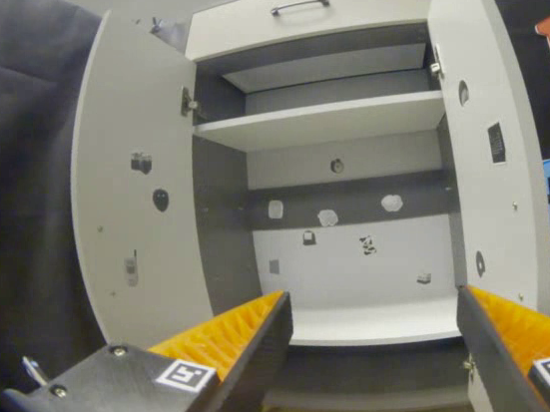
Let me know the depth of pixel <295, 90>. The depth is 79.4cm.
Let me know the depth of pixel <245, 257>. The depth is 77.7cm.
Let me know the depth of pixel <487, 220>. The depth is 31.3cm.
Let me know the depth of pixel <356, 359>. The depth is 77.4cm.
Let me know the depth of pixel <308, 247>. The depth is 79.1cm.
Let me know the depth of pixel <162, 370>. The depth is 8.4cm.
